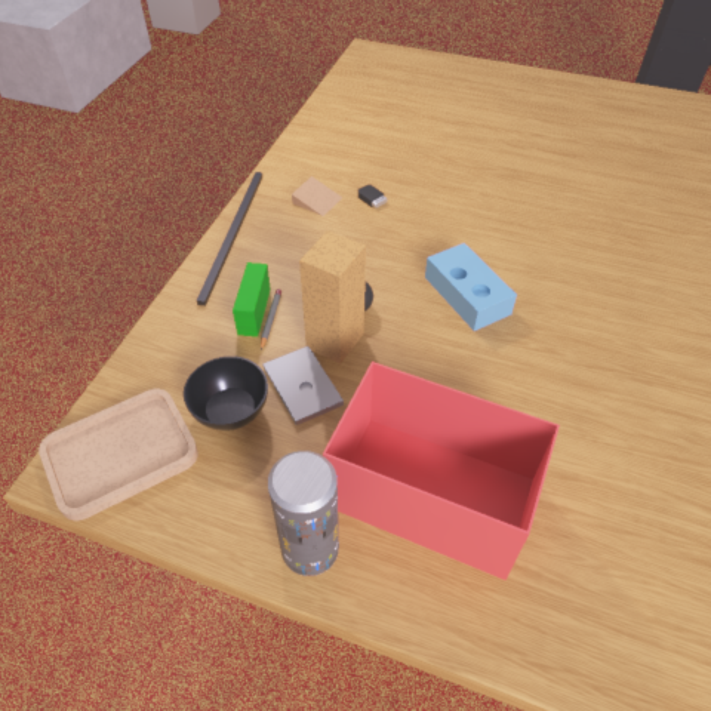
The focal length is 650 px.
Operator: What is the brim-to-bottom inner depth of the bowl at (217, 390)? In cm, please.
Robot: around 3.3 centimeters
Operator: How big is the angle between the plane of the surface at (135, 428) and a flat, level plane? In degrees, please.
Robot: around 0 degrees
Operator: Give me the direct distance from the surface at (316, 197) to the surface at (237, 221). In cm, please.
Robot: around 11.7 centimeters
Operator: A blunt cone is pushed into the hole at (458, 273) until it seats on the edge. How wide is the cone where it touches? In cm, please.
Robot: around 2.1 centimeters
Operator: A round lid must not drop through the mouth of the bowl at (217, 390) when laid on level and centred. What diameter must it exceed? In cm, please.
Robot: around 8.3 centimeters
